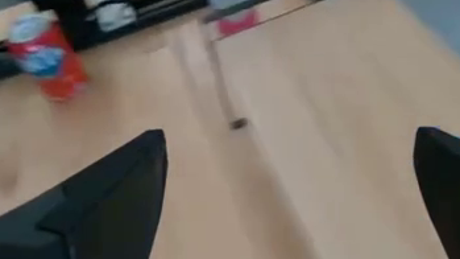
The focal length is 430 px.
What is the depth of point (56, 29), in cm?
56.2
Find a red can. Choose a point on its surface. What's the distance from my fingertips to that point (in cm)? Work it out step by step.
Where the fingertips would meet: pixel (292, 151), depth ≈ 10.9 cm
Red can: pixel (37, 45), depth ≈ 53.8 cm
Forward = object depth - fingertip depth = 53.8 - 10.9 = 42.9 cm
Right of the fingertips ≈ -27.9 cm
Down from the fingertips ≈ -6.0 cm
Distance = sqrt(forward^2 + right^2 + down^2) = sqrt(42.9^2 + (-27.9)^2 + (-6.0)^2) = 51.5 cm
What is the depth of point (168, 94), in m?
0.602
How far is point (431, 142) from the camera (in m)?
0.098
